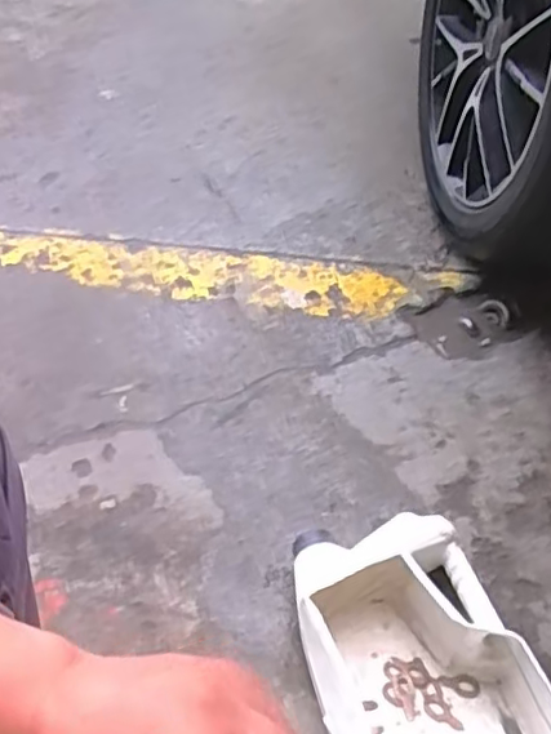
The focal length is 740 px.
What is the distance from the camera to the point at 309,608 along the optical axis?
74.9 centimetres

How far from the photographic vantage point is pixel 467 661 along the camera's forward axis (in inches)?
30.83

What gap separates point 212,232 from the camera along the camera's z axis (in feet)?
4.099

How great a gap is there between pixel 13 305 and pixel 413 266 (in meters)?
0.640

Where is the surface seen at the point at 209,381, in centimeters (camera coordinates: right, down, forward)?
(-9.2, 2.0, 104.6)

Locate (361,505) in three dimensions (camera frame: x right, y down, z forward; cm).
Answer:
(10.9, 17.3, 92.9)

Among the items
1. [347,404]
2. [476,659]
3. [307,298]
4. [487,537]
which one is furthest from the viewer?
[307,298]

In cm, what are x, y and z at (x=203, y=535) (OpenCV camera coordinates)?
(-8.7, 20.4, 90.1)

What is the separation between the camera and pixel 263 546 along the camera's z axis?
0.894 metres

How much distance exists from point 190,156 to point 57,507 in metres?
0.787

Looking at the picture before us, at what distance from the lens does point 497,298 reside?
119.3cm

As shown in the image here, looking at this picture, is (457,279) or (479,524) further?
(457,279)

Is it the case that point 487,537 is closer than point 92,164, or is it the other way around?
point 487,537

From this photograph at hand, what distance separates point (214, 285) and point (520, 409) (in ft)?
1.645

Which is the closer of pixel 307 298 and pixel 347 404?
pixel 347 404

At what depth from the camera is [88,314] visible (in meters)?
1.131

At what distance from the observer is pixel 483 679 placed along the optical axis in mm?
779

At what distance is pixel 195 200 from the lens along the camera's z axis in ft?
4.318

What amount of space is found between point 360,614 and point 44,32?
1.468 metres

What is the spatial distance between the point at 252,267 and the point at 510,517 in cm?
56.2

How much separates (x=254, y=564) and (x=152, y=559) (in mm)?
121

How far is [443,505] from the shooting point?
928 millimetres

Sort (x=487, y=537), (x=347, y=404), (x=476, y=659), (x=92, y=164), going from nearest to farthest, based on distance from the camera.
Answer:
(x=476, y=659)
(x=487, y=537)
(x=347, y=404)
(x=92, y=164)
